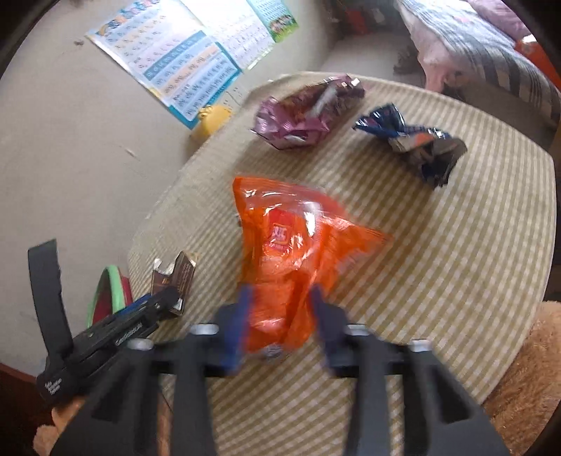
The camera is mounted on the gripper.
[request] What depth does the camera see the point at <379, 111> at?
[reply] approximately 19.2cm
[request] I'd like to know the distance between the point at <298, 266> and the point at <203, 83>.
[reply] approximately 81.5cm
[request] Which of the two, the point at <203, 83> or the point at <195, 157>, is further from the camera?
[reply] the point at <203, 83>
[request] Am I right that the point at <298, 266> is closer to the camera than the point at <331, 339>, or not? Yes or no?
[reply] no
